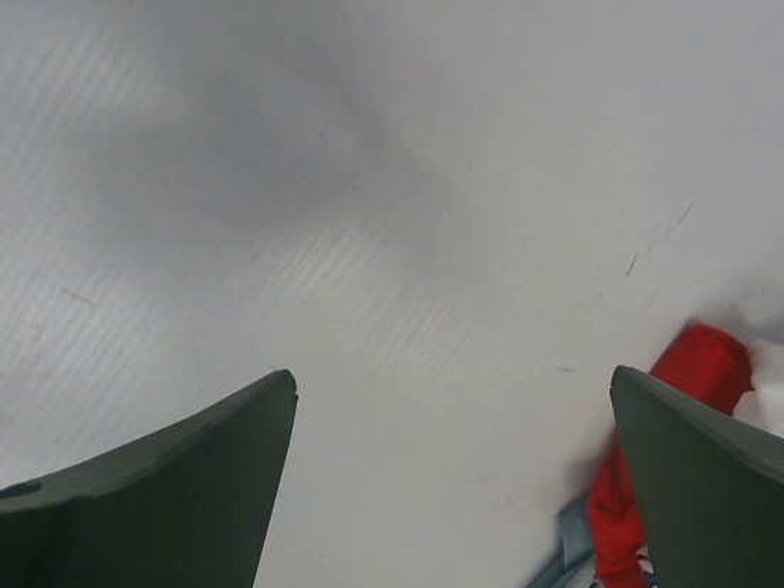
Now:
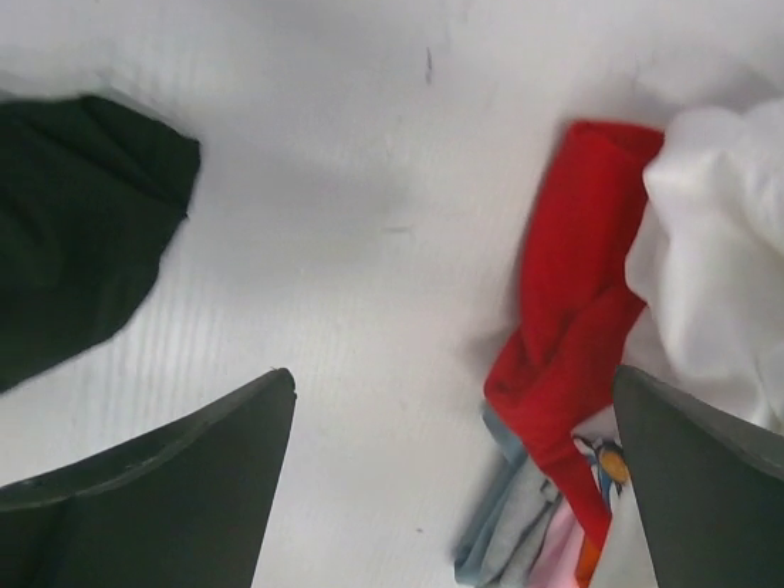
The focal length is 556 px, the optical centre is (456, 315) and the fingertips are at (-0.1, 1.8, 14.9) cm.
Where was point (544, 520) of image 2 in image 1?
out of view
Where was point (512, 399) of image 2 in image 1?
[613, 519]
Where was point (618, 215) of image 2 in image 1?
[710, 394]
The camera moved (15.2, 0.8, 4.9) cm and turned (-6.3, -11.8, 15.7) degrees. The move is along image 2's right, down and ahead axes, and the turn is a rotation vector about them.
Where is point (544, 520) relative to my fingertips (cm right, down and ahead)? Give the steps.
In image 1: out of view, so can't triangulate
Depth ≈ 29.9 cm
Right of the camera = (x - centre x) × depth / focal length = (544 - 456) × 29.9 / 556 = 4.7 cm
Down from the camera = (y - centre y) × depth / focal length = (520 - 315) × 29.9 / 556 = 11.0 cm
Offset = (right, down, depth) - fingertips = (4.7, 11.0, 29.9) - (-0.1, 1.8, 14.9) = (4.8, 9.2, 15.0) cm
If I closed now, would that point be between the fingertips? no
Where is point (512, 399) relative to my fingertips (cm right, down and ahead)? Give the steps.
In image 1: (613, 519)
Lens distortion: small
Corrected for the turn = (613, 519) rotated by (6.3, 11.8, -15.7) degrees = (784, 399)
Shift in x = 784 - 512 = 272 px
Pixels from centre = 784 - 456 = 328 px
Depth = (focal length × move right - pixels from centre × move ahead) / shift = (556 × 15.2 - 328 × 4.9) / 272 = (8451.2 - 1607.2) / 272 = 6844 / 272 = 25.2 cm
Right of the camera = (x - centre x) × depth / focal length = (512 - 456) × 25.2 / 556 = 2.5 cm
Down from the camera = (y - centre y) × depth / focal length = (399 - 315) × 25.2 / 556 = 3.8 cm
Offset = (right, down, depth) - fingertips = (2.5, 3.8, 25.2) - (-0.1, 1.8, 14.9) = (2.6, 2.0, 10.3) cm
If I closed now, would that point be between the fingertips? no
